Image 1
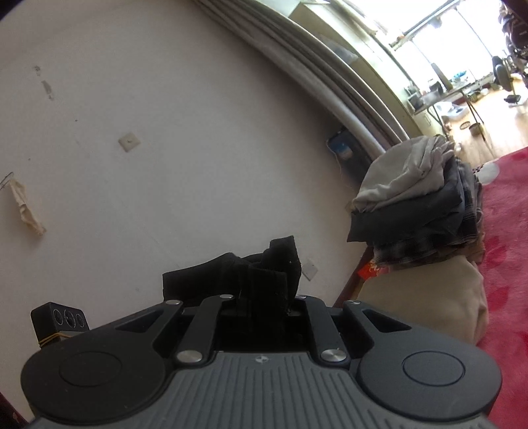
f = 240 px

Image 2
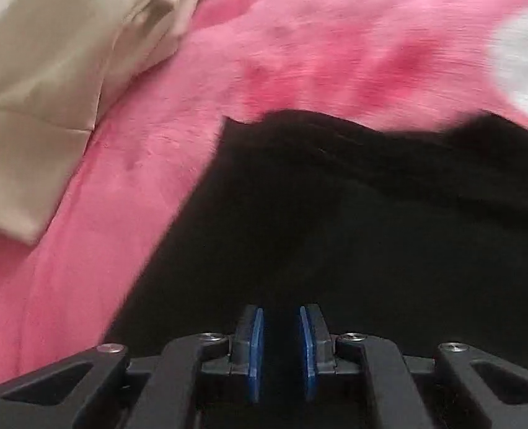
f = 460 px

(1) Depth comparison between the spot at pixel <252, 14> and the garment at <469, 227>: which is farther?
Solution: the spot at pixel <252, 14>
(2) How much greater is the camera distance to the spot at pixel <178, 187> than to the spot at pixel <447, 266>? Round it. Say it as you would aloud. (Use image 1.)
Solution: twenty-nine inches
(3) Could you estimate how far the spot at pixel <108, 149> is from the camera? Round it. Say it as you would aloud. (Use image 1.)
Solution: thirty-six inches
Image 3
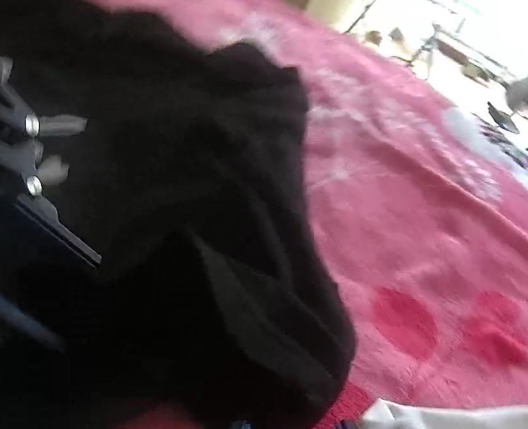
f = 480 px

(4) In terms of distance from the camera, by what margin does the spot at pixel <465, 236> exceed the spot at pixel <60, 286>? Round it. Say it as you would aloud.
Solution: seven inches
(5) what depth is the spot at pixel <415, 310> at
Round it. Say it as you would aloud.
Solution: eleven inches
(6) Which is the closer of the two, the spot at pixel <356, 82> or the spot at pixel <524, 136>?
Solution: the spot at pixel <356, 82>
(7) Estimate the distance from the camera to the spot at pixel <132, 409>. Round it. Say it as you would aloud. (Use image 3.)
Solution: seven inches
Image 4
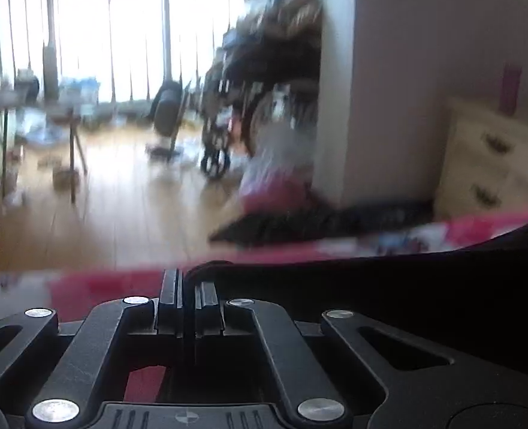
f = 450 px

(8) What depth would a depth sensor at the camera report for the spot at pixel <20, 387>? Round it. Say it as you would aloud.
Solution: three inches
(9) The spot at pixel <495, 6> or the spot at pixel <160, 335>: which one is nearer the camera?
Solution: the spot at pixel <160, 335>
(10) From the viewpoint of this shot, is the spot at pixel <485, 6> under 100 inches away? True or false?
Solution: true
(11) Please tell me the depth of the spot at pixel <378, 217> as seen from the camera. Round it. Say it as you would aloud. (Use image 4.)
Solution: seventy-one inches
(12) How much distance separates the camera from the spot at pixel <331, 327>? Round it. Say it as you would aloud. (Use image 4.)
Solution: four inches
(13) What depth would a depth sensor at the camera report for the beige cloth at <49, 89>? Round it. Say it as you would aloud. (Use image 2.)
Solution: twelve inches
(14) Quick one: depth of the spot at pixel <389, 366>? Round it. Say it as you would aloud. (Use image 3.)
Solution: nine inches
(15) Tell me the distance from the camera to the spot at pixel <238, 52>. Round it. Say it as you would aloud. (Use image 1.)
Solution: fifty-one inches
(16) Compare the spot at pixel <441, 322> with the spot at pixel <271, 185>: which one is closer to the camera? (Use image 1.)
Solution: the spot at pixel <441, 322>
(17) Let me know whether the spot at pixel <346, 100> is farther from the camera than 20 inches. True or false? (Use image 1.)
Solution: true
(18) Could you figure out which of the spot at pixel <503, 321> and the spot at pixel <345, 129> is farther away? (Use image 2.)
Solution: the spot at pixel <345, 129>
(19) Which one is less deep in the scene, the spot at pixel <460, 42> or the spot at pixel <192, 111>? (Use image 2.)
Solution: the spot at pixel <460, 42>
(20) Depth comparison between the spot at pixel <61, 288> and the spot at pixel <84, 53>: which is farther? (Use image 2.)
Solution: the spot at pixel <84, 53>
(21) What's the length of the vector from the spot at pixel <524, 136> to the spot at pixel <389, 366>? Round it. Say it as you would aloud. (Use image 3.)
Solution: eighty inches
